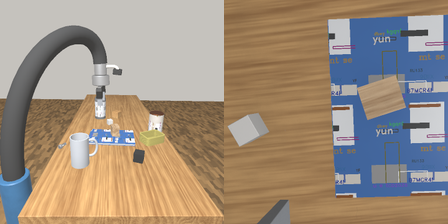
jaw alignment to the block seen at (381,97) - Right: 5mm, up: 64mm.
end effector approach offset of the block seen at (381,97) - 113mm.
